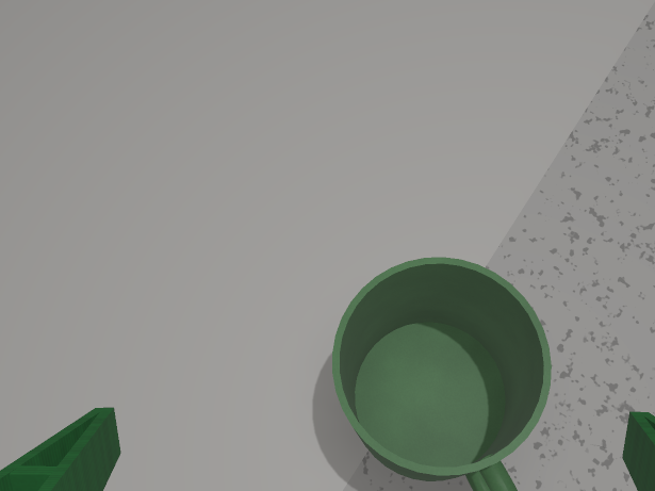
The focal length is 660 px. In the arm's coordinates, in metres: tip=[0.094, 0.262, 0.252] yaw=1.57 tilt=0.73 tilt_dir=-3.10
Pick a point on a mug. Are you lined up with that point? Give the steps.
Mug: at (442, 371)
Where the gripper would land if lowered vertically: (387, 471)
Offset right in the picture ≈ 0.031 m
Offset up in the picture ≈ 0.053 m
Picture right, in the arm's axes = (cos(yaw), sin(yaw)) = (cos(1.57), sin(1.57)) = (0.001, 1.000)
Picture up, in the arm's axes = (-sin(yaw), cos(yaw)) = (-1.000, 0.001)
Move = offset right × picture right + offset up × picture up = 0.031 × (0.001, 1.000) + 0.053 × (-1.000, 0.001) = (-0.053, 0.031) m
New position = tip + move = (0.094, 0.262) + (-0.053, 0.031) = (0.041, 0.293) m
Distance to move = √((-0.053)² + 0.031²) = 0.061 m
Lined up (within 0.02 m)? 0.061 ≥ 0.02, so no
